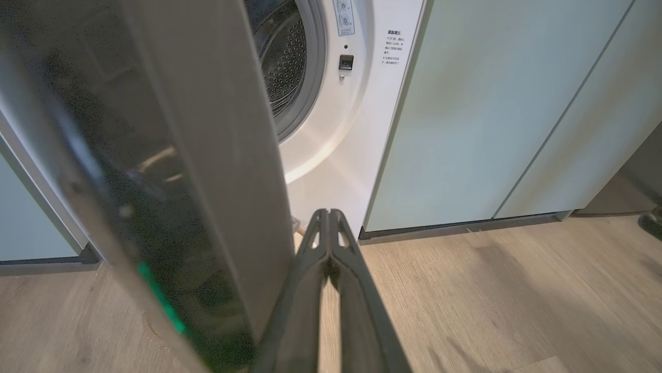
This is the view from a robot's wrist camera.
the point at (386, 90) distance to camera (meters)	0.43
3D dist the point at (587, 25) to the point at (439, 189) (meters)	0.42
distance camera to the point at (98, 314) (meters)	0.53
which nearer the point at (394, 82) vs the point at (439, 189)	point at (394, 82)
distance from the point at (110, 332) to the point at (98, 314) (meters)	0.06
